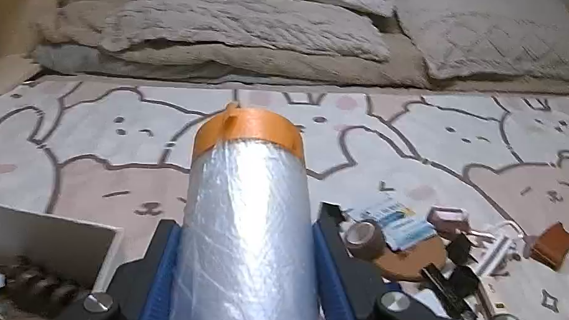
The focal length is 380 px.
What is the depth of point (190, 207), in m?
0.11
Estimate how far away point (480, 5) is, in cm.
89.7
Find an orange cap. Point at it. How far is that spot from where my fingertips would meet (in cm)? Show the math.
Where the fingertips would meet: pixel (241, 232), depth ≈ 13.1 cm
Orange cap: pixel (238, 122), depth ≈ 12.4 cm
Forward = object depth - fingertip depth = 12.4 - 13.1 = -0.7 cm
Right of the fingertips ≈ -0.1 cm
Down from the fingertips ≈ -3.8 cm
Total distance = sqrt(forward^2 + right^2 + down^2) = sqrt((-0.7)^2 + (-0.1)^2 + (-3.8)^2) = 3.9 cm
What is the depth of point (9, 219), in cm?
25.7
